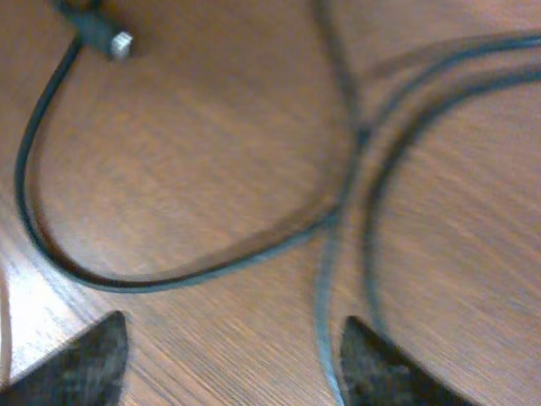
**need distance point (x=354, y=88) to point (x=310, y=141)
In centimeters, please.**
About 3.8 centimeters

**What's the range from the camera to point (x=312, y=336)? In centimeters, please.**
About 19.3 centimeters

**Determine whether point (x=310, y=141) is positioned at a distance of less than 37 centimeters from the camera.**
Yes

